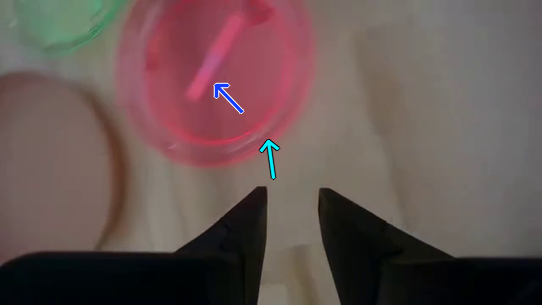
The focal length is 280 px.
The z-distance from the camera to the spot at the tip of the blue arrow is twenty-one centimetres.
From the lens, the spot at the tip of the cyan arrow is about twenty-one centimetres away.
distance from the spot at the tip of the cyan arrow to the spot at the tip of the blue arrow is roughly six centimetres
